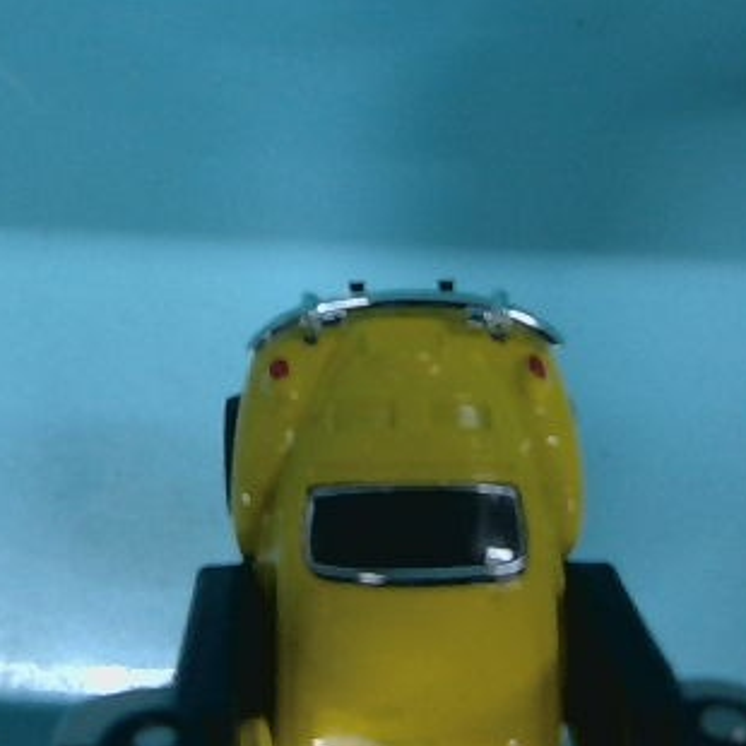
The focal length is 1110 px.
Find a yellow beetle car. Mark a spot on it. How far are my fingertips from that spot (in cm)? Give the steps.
Where the fingertips would meet: pixel (406, 637), depth ≈ 16.0 cm
Yellow beetle car: pixel (405, 496), depth ≈ 13.3 cm
Ahead = object depth − fingertip depth = 13.3 − 16.0 = -2.7 cm
Right of the fingertips ≈ -0.2 cm
Down from the fingertips ≈ -2.7 cm
Distance = √(ahead² + right² + down²) = √((-2.7)² + (-0.2)² + (-2.7)²) = 3.8 cm
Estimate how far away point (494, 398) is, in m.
0.141
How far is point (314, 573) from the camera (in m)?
0.132
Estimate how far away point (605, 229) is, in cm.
20.6
